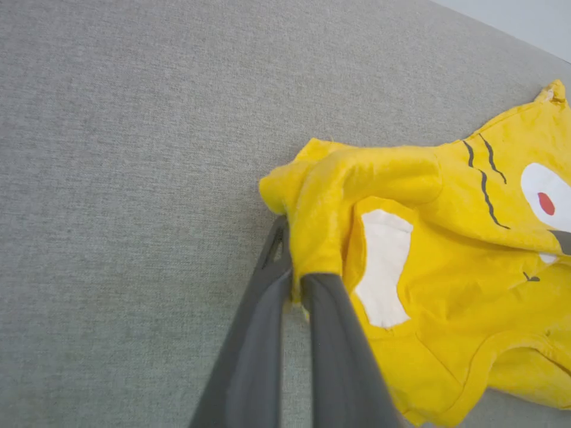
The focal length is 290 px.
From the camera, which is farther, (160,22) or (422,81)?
(422,81)

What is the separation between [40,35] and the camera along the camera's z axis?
0.530ft

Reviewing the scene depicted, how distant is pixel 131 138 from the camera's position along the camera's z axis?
15.9cm

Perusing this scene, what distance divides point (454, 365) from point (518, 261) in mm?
95

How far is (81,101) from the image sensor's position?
0.157 metres

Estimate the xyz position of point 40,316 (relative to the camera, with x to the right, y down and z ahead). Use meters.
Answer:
(-0.110, 0.046, 0.128)

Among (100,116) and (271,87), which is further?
(271,87)

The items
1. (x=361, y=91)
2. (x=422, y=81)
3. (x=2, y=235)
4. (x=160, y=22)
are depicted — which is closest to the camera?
(x=2, y=235)

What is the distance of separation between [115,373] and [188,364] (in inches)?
1.28

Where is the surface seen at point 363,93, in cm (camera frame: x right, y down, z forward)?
(6.1, -9.4, 22.2)

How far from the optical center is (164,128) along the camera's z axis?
16.6 cm

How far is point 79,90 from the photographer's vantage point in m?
0.158

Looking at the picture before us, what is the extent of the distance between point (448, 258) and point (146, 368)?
0.189 meters

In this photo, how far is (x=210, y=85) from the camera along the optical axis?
0.600 feet

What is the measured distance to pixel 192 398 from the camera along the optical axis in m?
0.140

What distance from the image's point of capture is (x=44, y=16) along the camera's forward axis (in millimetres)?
166

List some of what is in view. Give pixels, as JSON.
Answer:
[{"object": "bunched sleeve", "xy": [364, 178]}]

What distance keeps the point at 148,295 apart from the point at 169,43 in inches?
6.25
